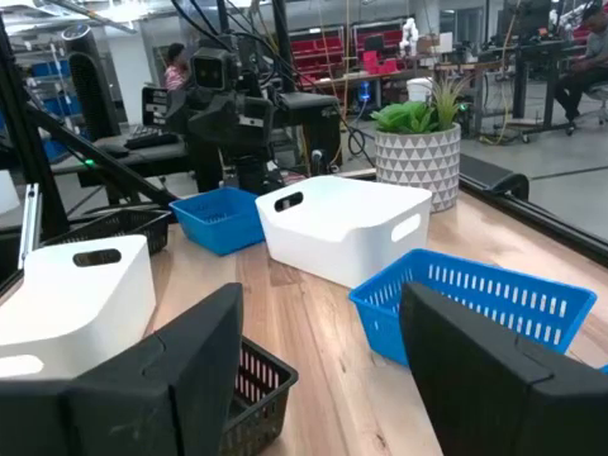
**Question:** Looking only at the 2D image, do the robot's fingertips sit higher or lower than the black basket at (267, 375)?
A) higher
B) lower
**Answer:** A) higher

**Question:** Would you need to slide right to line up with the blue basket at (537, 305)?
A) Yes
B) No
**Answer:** A) Yes

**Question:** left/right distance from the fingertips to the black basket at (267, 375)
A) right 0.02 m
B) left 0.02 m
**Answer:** B) left 0.02 m

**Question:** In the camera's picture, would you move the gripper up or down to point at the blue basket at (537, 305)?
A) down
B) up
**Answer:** A) down

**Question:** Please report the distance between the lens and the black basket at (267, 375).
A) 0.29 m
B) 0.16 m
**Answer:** A) 0.29 m

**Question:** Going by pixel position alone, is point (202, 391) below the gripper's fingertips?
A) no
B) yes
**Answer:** B) yes

